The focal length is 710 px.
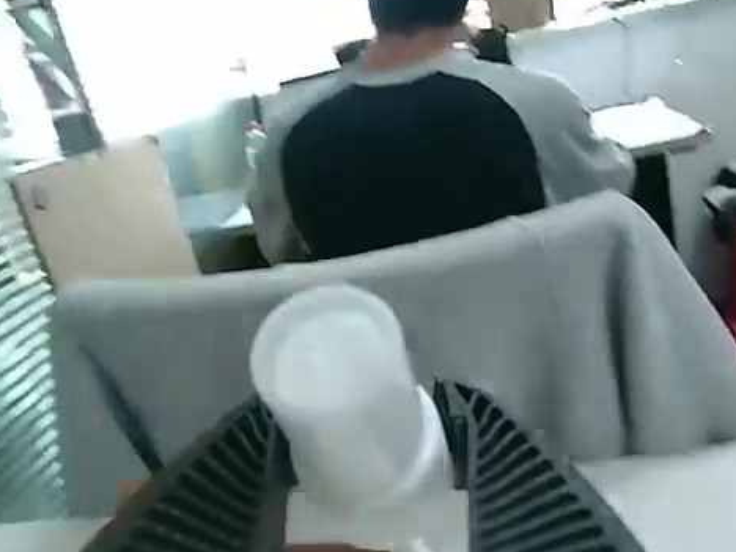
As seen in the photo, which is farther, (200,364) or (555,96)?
(555,96)

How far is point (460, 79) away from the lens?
0.801m

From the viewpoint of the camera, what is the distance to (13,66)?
1113mm

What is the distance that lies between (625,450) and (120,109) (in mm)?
1153

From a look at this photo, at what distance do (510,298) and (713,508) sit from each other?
0.618 ft

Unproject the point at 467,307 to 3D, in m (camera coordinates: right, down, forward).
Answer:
(0.067, 0.021, 0.470)

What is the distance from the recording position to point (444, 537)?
1.598ft

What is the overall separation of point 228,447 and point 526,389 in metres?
0.430

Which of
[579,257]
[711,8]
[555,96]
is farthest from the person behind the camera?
[711,8]

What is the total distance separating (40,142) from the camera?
114.9cm

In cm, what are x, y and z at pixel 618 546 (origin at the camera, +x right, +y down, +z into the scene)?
(3.0, 3.2, 8.4)

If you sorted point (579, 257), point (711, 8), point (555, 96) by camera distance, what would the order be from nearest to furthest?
point (579, 257) < point (555, 96) < point (711, 8)

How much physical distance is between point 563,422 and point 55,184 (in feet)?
2.587

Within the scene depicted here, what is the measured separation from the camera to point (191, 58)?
1658 millimetres

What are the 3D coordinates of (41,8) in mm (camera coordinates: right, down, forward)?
(-526, -432, 1184)

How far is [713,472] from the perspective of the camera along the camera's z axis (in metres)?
0.478

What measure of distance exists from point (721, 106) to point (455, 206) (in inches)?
49.71

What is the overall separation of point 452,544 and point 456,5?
0.597 m

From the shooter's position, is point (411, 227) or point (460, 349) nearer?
point (460, 349)

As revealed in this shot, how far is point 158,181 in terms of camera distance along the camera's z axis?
4.074 ft

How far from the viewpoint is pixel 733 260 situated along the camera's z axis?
5.832ft

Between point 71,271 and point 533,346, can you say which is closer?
point 533,346

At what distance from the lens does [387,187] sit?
819mm
